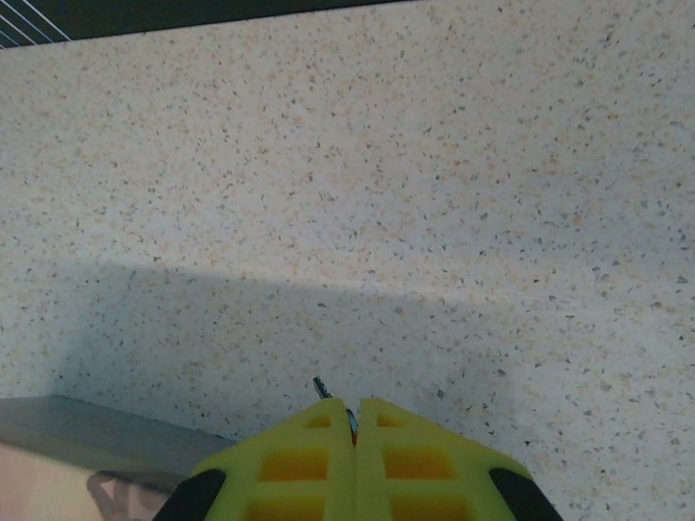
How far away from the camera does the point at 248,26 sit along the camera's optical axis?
28.0 centimetres

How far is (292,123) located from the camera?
250 millimetres

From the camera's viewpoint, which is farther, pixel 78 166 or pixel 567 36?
pixel 78 166

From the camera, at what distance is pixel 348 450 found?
0.227ft

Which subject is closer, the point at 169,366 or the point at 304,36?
the point at 169,366

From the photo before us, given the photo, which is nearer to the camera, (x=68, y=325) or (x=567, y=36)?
(x=567, y=36)

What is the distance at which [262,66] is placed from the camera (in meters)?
0.268

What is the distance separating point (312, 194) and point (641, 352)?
0.171 metres

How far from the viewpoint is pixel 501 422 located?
182 millimetres

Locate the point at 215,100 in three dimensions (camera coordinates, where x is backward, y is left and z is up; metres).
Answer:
(-0.272, 0.086, 0.106)

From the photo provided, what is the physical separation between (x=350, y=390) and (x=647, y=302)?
0.135 metres

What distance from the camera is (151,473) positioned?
13.9 cm

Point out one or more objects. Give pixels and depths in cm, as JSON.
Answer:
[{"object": "key", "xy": [319, 385], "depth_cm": 20.1}]

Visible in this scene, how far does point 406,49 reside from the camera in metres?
0.241

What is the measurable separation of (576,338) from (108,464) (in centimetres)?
18.7

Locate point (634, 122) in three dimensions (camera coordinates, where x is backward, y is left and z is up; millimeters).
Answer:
(-197, -134, 67)

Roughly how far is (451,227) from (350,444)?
15.4 centimetres

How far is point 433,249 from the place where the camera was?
0.684 feet
